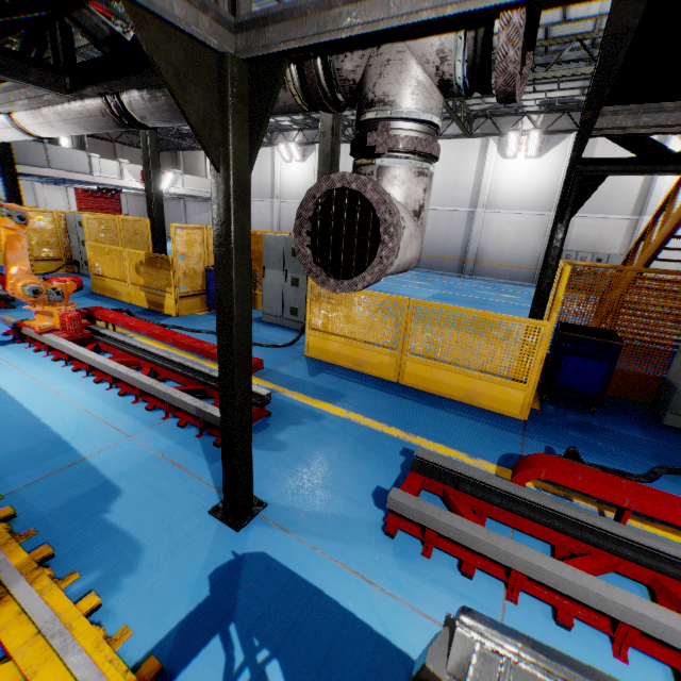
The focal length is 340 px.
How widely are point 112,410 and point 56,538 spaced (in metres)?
2.03

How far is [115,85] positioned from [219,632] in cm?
395

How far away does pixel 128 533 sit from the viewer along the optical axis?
279 centimetres

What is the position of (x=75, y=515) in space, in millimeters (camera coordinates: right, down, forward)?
(-2272, 1498, 2914)

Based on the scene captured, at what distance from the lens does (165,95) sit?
8.45ft

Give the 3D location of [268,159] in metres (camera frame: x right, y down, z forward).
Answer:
(-5.80, -14.65, 27.50)

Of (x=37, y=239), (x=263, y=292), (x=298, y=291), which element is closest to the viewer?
(x=298, y=291)

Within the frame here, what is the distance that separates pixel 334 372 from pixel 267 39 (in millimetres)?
4807

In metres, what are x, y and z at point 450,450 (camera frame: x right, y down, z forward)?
(1.36, 1.36, 4.20)

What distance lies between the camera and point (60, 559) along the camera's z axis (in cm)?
255

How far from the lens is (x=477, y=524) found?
2.95 meters

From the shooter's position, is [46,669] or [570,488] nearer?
[46,669]

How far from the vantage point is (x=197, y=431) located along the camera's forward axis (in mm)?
4172

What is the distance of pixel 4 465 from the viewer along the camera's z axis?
3396 millimetres

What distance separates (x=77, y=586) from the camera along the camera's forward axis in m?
2.37

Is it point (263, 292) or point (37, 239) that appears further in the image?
point (37, 239)

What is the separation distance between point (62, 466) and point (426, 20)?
4596 mm

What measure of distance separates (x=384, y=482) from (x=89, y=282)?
1268 centimetres

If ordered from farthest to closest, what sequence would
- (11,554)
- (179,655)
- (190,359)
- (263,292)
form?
(263,292)
(190,359)
(11,554)
(179,655)

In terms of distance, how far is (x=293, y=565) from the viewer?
264cm

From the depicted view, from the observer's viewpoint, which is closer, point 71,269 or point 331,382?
point 331,382

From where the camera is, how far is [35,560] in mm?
2457

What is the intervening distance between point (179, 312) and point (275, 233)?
3.17 metres
